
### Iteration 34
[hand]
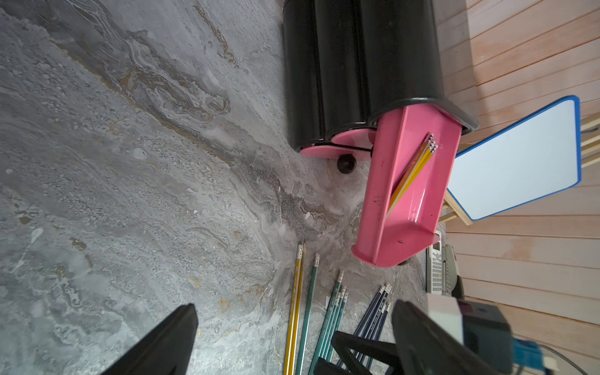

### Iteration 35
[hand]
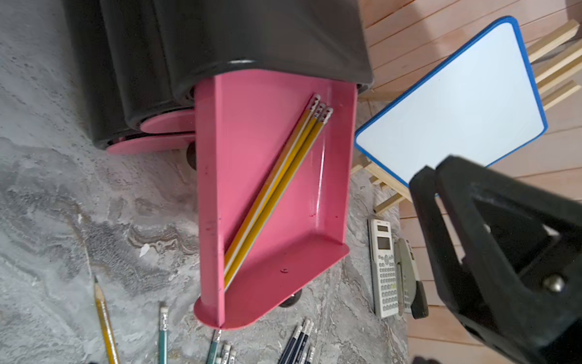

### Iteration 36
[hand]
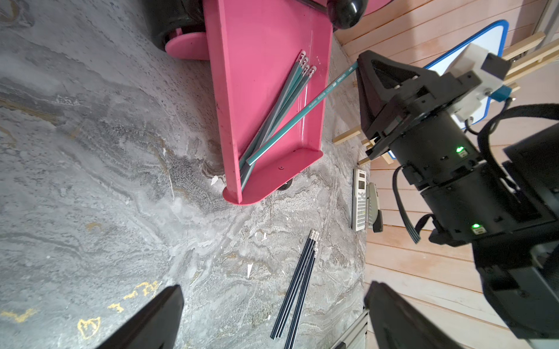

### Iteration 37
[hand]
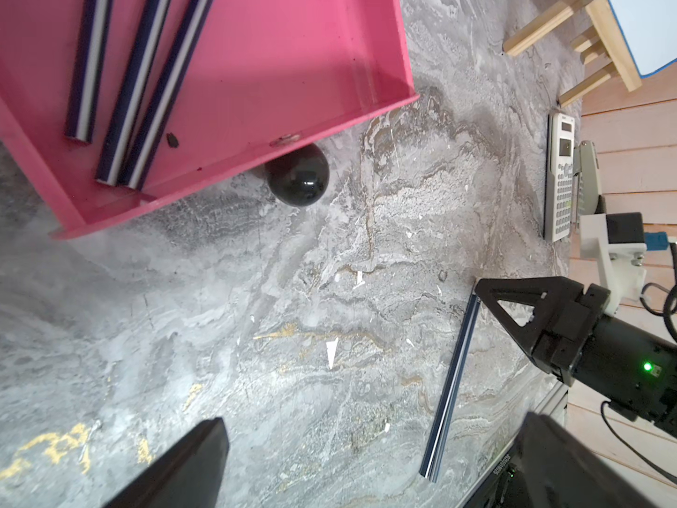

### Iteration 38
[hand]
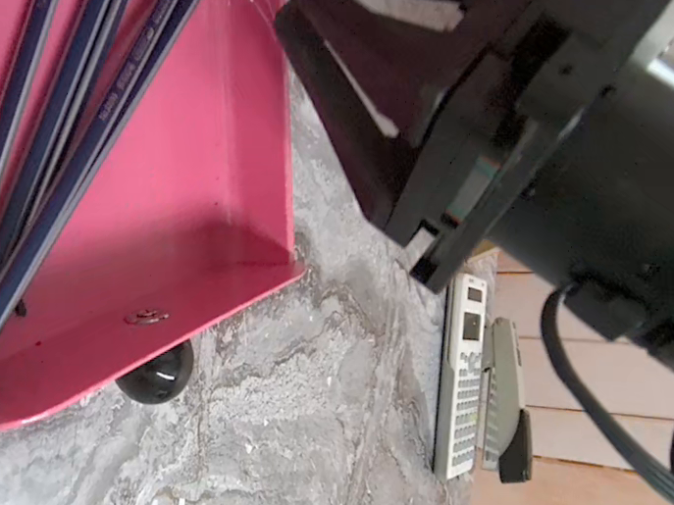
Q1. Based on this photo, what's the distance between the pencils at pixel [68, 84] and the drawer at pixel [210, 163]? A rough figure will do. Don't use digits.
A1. eighty-one millimetres

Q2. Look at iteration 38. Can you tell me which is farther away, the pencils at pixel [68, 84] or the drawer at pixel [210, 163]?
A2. the drawer

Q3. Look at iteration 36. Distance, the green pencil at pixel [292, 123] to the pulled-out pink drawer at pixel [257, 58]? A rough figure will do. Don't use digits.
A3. seventy millimetres

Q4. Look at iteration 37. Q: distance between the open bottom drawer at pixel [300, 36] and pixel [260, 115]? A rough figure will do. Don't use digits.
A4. forty-five millimetres

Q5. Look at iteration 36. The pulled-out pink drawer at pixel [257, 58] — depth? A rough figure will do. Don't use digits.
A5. two hundred two millimetres

